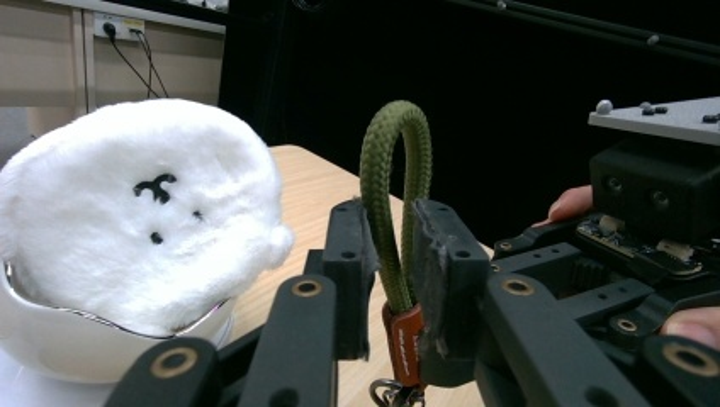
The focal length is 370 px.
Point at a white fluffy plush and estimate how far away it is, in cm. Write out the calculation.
Pixel: (126, 256)
Edge pixels: (90, 114), (194, 321)
Apparent span = √((194 - 90)² + (321 - 114)²) = 232 px
Real span ≈ 12.4 cm
Distance from the camera = focal length · real span / apparent span = 370 · 12.4 / 232 = 19.8 cm
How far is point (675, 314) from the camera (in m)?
0.12
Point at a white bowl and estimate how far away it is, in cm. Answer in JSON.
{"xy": [61, 341], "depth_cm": 17.2}
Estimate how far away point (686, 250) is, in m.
0.14
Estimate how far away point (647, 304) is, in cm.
13.1
